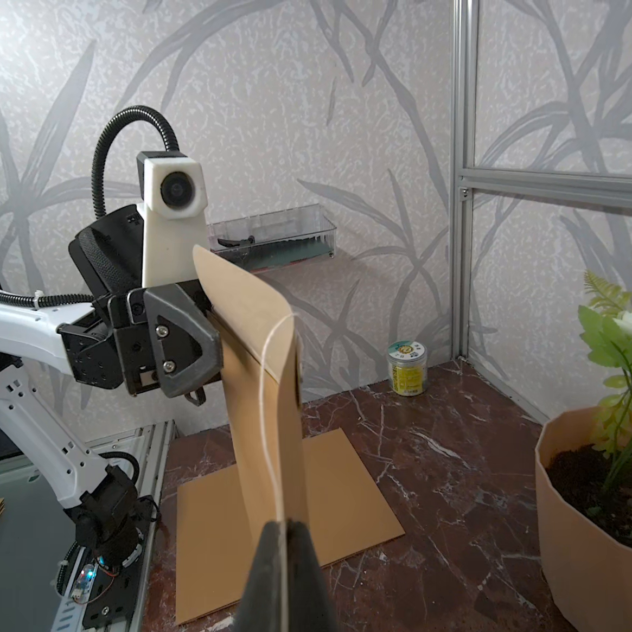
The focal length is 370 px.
* **fingertip plane to the flower pot at [631, 602]:** 127 millimeters
* **left/right shift for the flower pot at [631, 602]:** 306 millimeters to the right
* **Aim at the flower pot at [631, 602] image vertical direction:** down
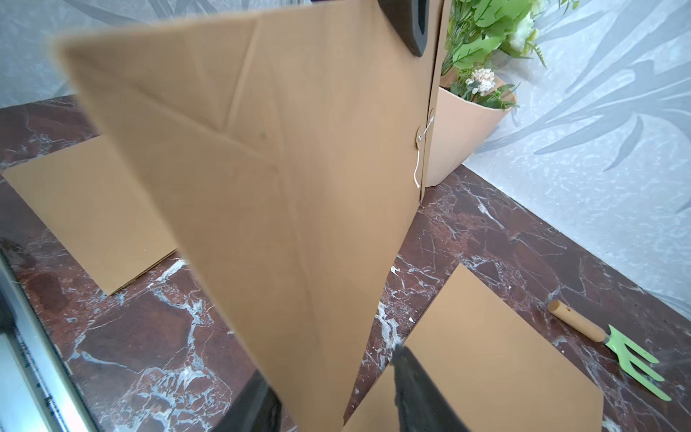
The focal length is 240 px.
* **fingertip plane to the flower pot at [464, 120]:** 333 millimeters
* **left/right shift for the flower pot at [464, 120]:** 191 millimeters to the right
* **Aim at the flower pot at [464, 120] image vertical direction:** up
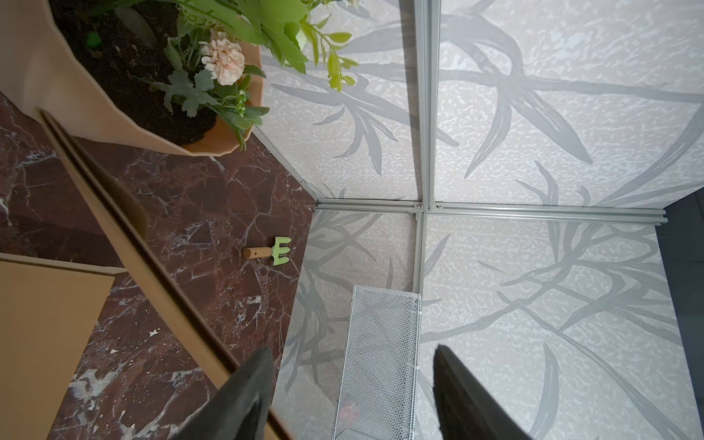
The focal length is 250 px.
* **fingertip plane to the flower pot at [91, 116]:** 145 millimeters
* **left/right shift for the flower pot at [91, 116]:** 204 millimeters to the left
* **Aim at the flower pot at [91, 116] image vertical direction:** up
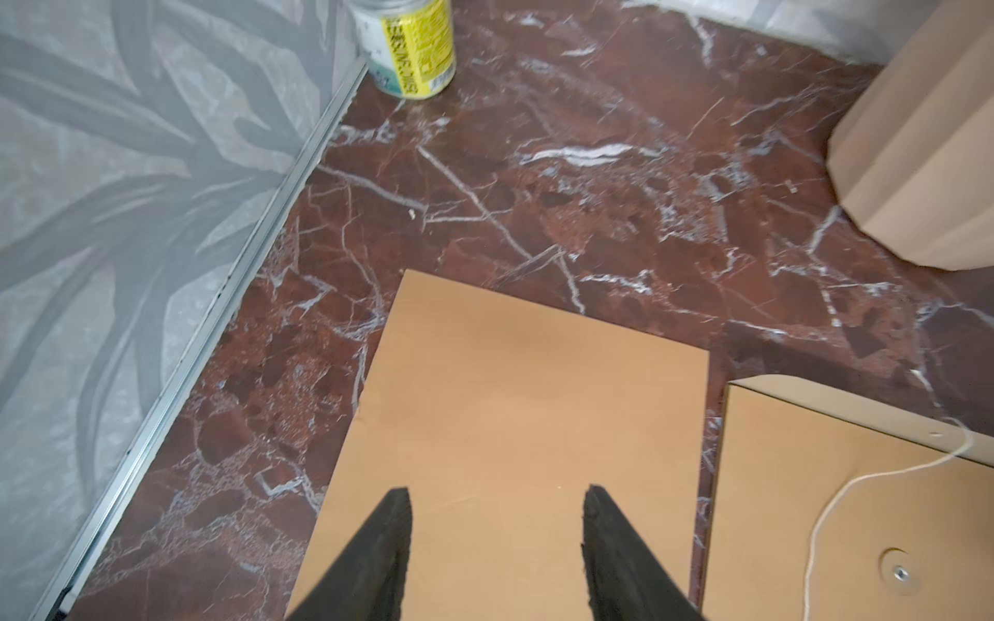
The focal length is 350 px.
* **fingertip plane to the small jar at [402, 29]:** 260 millimeters
* **left/right shift for the small jar at [402, 29]:** 70 millimeters to the left
* **Aim at the small jar at [402, 29] image vertical direction:** up
